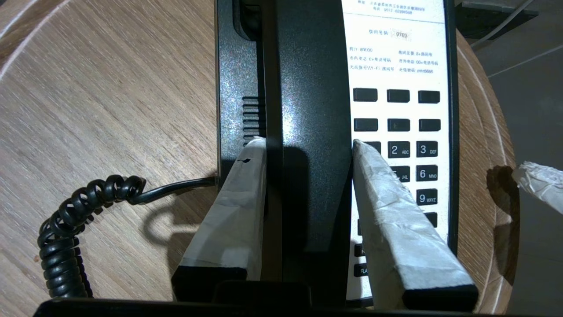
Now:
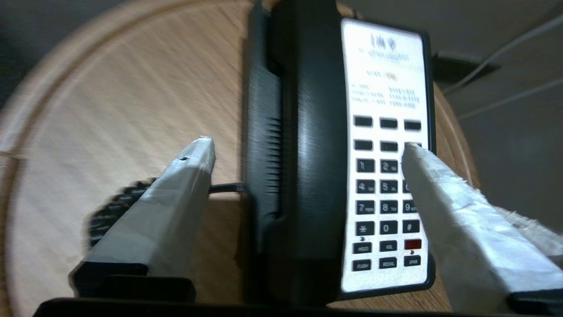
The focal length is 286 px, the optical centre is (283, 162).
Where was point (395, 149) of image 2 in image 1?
[406, 128]
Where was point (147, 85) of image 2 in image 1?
[108, 53]
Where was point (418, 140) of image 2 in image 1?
[434, 114]
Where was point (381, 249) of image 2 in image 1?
hidden
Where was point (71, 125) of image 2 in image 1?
[19, 105]
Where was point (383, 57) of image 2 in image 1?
[391, 11]
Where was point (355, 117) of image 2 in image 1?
[356, 90]
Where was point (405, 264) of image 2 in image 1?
hidden
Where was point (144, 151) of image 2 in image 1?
[109, 133]
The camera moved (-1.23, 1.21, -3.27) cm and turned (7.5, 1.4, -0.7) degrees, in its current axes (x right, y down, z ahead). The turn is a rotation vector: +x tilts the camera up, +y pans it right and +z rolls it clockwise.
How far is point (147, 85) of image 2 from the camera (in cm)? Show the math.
Match in image 1: (108, 53)
Lens distortion: small
Without the rotation = (108, 53) rotated by (-7.5, -1.4, 0.7) degrees = (107, 91)
Disparity in x = 107 − 147 = -40 px
Pixels from centre = 107 − 283 = -176 px
Depth = (focal length × move right − pixels from centre × move ahead) ÷ disparity = (286 × (-1.23) − (-176) × (-3.27)) ÷ (-40) = (-351.78 − 575.52) ÷ (-40) = -927.3 ÷ (-40) = 23.2 cm
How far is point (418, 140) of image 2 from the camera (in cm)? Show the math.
Match in image 1: (434, 114)
Lens distortion: small
Without the rotation = (434, 114) rotated by (-7.5, -1.4, 0.7) degrees = (424, 154)
Disparity in y = 154 − 140 = 14 px
Pixels from centre = 154 − 162 = -8 px
Depth = (focal length × move down − pixels from centre × move ahead) ÷ disparity = (286 × 1.21 − (-8) × (-3.27)) ÷ 14 = (346.06 − 26.16) ÷ 14 = 319.9 ÷ 14 = 22.8 cm
